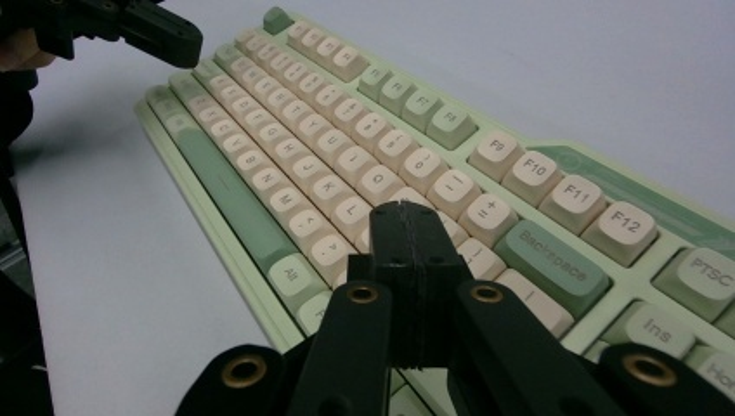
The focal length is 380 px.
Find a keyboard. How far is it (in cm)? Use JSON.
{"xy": [302, 134], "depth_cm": 20.3}
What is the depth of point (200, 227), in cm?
21.4
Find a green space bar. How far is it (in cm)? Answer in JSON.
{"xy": [266, 241], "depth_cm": 16.5}
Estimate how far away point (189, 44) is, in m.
0.217
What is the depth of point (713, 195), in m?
0.172
